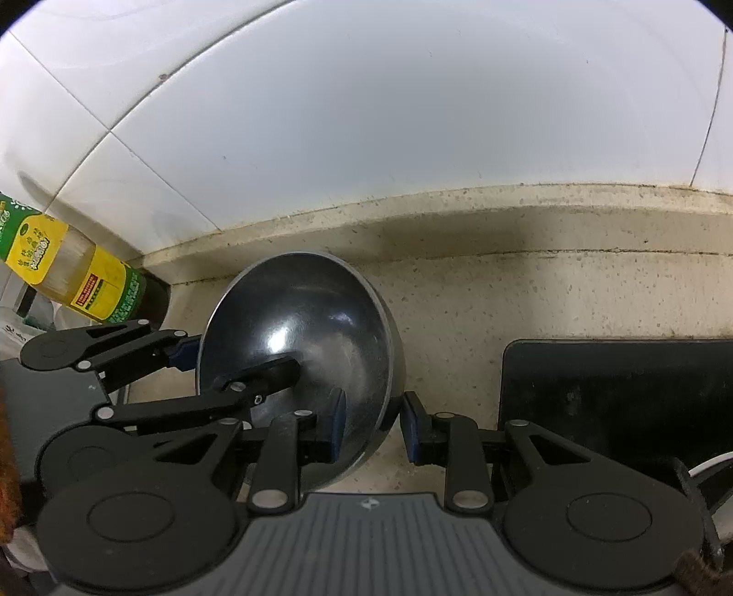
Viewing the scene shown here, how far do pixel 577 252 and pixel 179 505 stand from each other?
21.0 cm

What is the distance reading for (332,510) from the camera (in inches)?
2.13

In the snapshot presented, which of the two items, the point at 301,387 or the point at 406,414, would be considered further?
the point at 301,387

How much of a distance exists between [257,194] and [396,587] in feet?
0.691

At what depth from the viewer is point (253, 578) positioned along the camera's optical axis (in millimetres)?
37

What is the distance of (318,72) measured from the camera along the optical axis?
11.6 centimetres

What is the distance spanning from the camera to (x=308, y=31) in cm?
9.7

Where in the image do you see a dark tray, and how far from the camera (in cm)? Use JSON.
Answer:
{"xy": [619, 399], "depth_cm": 13.0}

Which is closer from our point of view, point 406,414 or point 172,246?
point 406,414

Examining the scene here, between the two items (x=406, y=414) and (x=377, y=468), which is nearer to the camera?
(x=406, y=414)

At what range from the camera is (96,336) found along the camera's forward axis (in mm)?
146

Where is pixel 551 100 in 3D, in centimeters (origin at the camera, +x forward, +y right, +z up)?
(10.6, 7.6, 9.0)

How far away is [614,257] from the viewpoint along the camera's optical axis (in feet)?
0.523

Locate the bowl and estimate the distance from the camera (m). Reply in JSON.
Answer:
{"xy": [303, 339], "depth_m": 0.160}

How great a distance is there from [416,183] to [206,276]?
208mm

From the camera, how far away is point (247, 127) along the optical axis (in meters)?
0.147

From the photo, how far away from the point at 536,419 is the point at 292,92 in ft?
0.614

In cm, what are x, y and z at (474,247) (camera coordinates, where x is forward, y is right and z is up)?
(19.0, 6.2, 4.1)

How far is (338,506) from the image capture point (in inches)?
2.17
